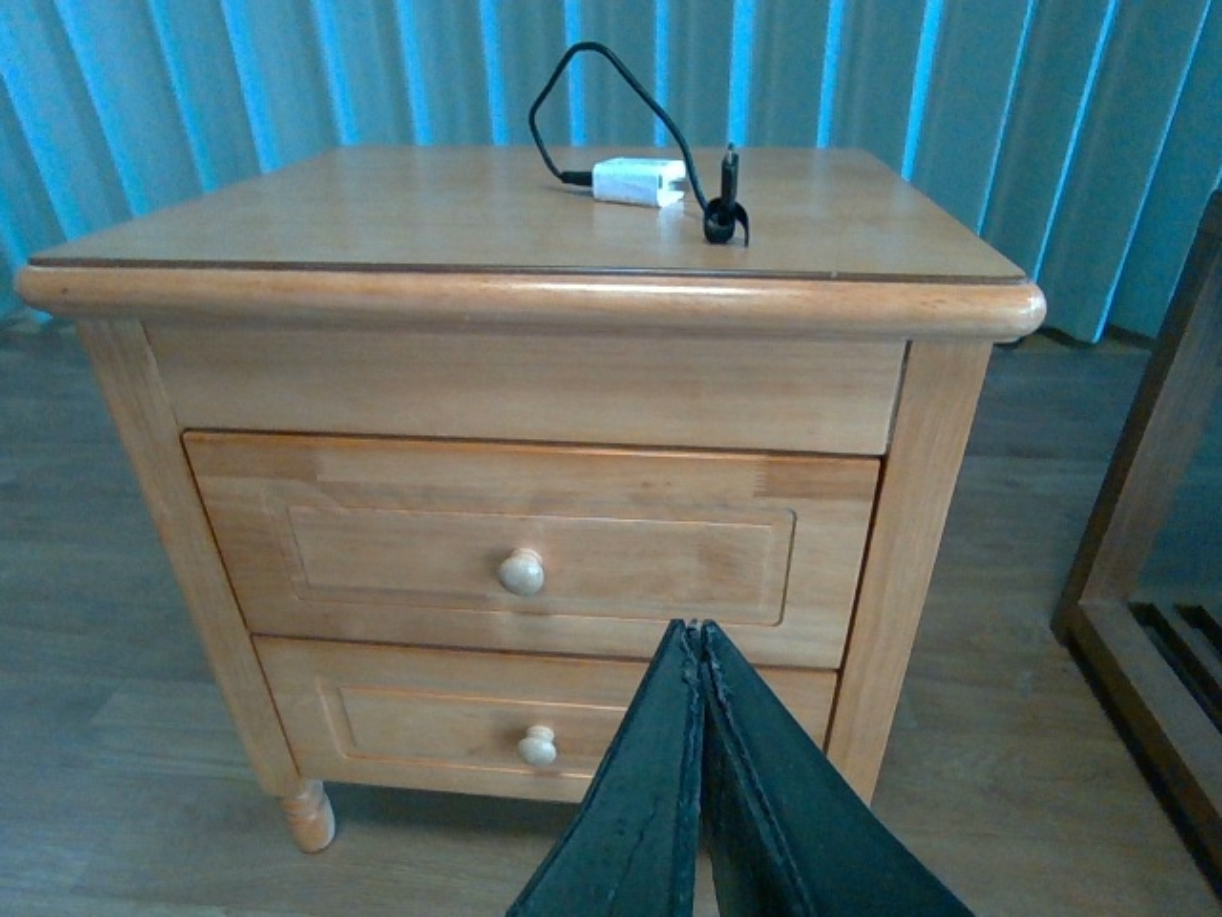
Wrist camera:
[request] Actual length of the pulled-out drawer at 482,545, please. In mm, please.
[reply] 364
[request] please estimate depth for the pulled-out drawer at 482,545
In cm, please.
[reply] 42.6
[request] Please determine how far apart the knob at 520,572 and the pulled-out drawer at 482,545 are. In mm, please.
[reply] 30
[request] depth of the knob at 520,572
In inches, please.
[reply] 16.2
